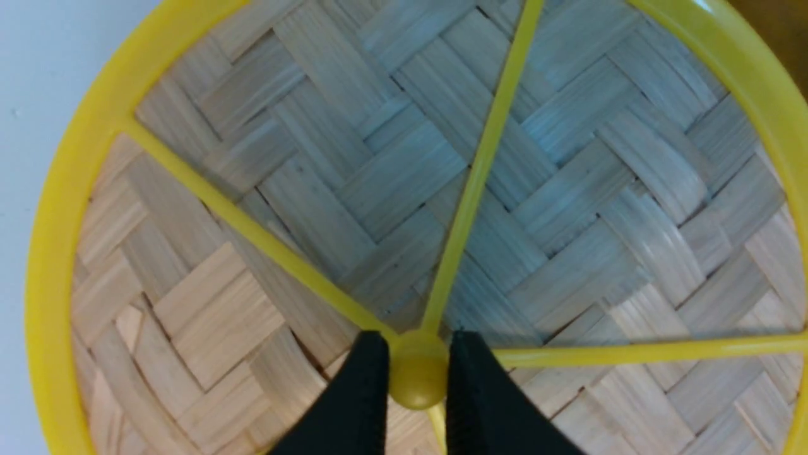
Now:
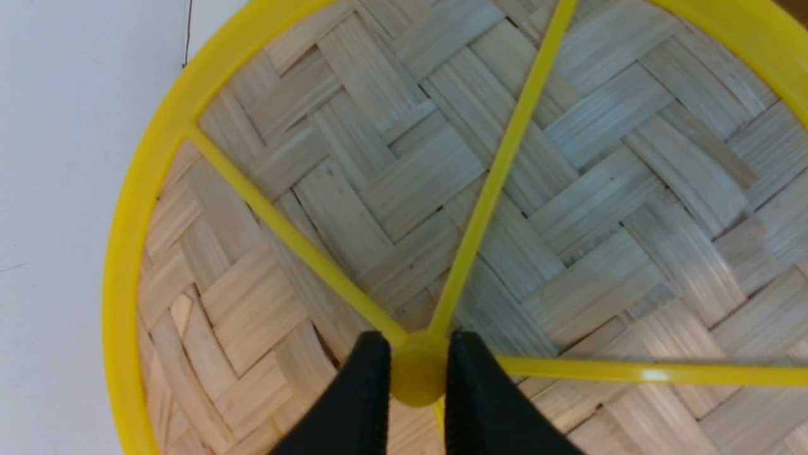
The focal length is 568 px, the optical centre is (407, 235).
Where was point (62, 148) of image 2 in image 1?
hidden
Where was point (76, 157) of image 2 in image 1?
hidden
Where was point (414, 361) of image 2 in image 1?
moved
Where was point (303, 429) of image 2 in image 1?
on the gripper
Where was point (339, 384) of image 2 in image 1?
on the gripper
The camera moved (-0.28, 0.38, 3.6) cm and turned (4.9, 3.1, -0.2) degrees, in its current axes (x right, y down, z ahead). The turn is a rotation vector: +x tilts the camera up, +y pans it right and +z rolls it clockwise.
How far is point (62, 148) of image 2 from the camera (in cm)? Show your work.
In image 1: hidden, so can't triangulate
Depth ≈ 25.6 cm
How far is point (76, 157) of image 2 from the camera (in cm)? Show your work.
In image 1: hidden, so can't triangulate
Depth ≈ 26.2 cm
